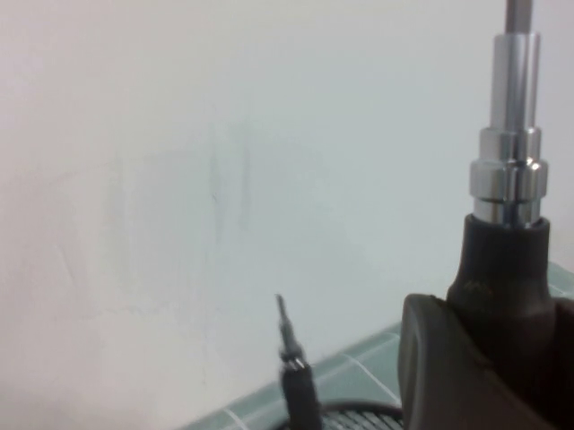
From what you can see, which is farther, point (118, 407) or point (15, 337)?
point (118, 407)

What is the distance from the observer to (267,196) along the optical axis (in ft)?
0.921

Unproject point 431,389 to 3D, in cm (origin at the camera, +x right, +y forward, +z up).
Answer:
(2.0, 7.3, -2.2)

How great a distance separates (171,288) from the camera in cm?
26.3

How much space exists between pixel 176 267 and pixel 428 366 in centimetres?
19.4

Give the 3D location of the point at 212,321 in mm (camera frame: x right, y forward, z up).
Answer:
(-38, 290, -50)

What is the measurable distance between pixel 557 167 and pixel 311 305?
30.5 centimetres

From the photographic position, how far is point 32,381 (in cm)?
23.7

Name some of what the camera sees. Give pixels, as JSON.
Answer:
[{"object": "thin pick", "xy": [293, 363]}]

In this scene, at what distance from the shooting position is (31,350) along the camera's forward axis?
0.758 ft

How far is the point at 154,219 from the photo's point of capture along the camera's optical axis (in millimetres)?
242

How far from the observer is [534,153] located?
106 millimetres

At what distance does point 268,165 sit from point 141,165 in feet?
0.226

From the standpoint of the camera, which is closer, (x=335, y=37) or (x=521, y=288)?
(x=521, y=288)

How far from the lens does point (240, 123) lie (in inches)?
9.89

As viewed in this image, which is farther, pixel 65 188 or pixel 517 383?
pixel 65 188

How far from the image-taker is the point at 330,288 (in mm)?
347

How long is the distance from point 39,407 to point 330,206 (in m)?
0.179
